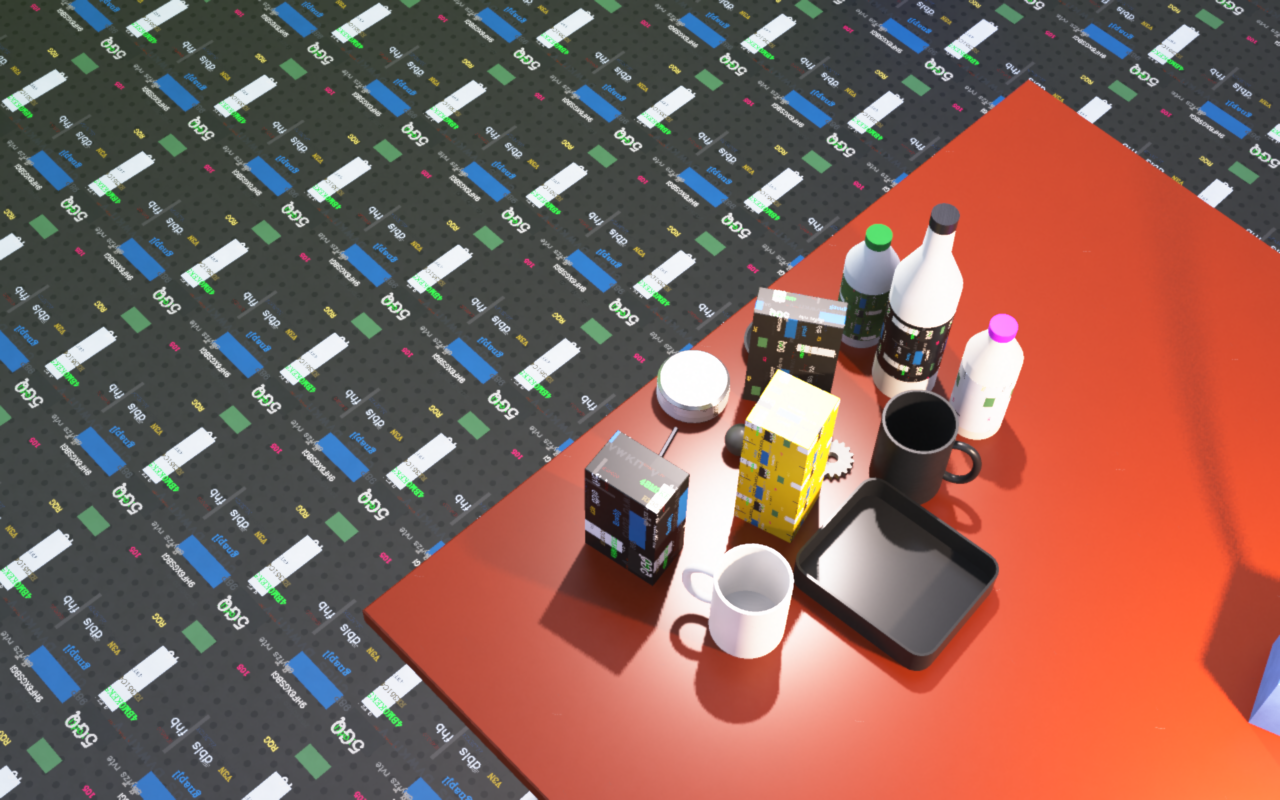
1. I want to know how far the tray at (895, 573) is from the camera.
About 1.96 m.
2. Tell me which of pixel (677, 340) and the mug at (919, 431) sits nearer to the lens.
The mug at (919, 431).
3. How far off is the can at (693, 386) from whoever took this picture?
About 2.06 m.
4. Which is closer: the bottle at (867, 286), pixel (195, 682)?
The bottle at (867, 286).
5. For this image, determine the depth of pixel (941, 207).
About 1.87 m.
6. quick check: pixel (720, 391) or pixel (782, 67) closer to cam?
Pixel (720, 391).
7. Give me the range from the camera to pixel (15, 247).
About 3.11 m.
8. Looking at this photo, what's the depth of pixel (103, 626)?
About 2.72 m.
